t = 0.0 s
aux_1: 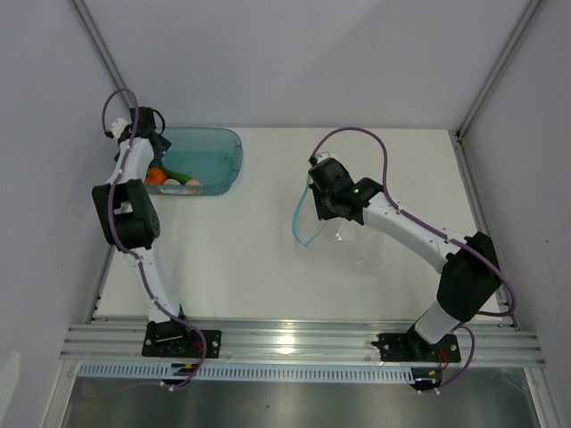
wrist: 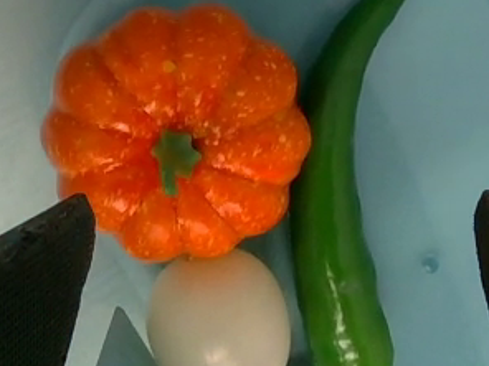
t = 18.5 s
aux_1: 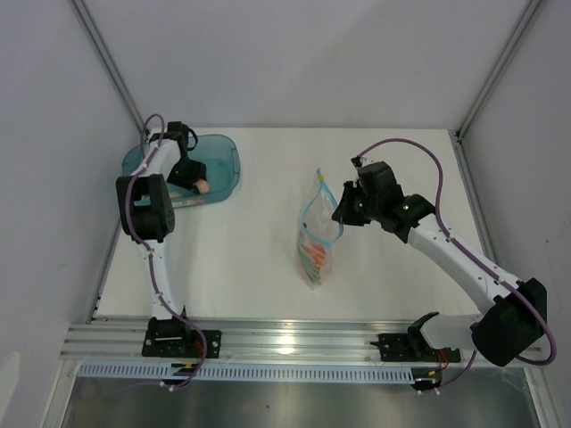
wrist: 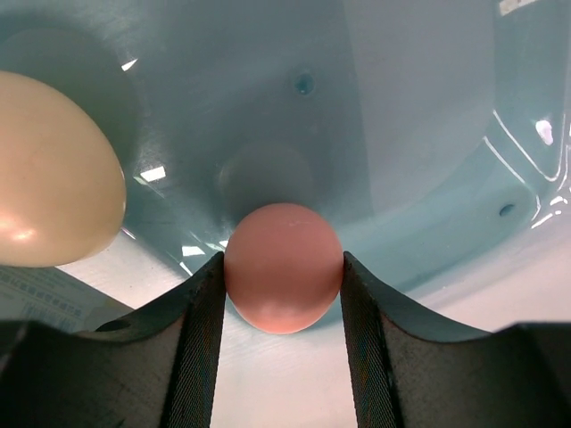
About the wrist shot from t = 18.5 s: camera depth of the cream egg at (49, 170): 8.6 cm
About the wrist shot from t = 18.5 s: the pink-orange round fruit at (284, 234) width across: 4.4 cm
